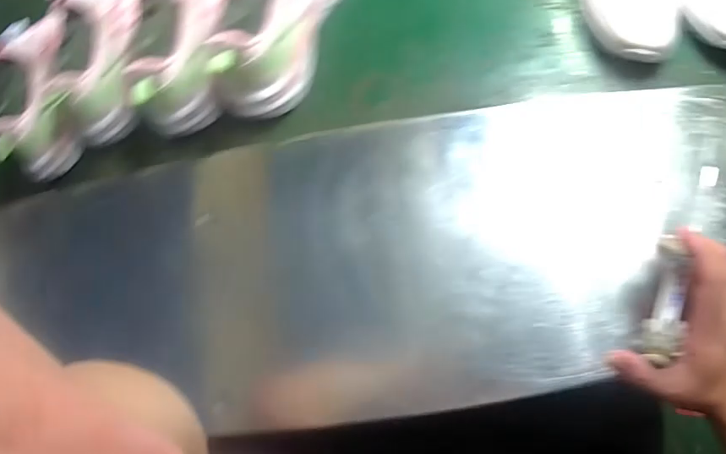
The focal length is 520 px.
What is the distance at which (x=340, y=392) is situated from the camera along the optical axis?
1.258 feet

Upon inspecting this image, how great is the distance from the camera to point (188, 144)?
0.498 meters

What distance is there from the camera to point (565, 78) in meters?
0.435

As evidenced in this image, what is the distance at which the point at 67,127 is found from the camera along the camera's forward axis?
48.3 cm

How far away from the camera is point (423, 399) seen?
36.5 cm

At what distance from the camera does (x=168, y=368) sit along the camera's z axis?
41.6 cm

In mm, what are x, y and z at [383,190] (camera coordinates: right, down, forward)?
(16, -29, 414)

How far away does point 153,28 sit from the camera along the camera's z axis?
1.339ft

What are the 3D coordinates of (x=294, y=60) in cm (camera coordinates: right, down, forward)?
(-6.7, -14.8, 45.3)

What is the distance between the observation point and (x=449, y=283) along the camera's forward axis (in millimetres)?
387

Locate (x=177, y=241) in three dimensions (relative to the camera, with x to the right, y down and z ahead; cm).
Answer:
(-16.9, 1.3, 44.9)

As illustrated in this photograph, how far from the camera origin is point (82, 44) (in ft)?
1.387
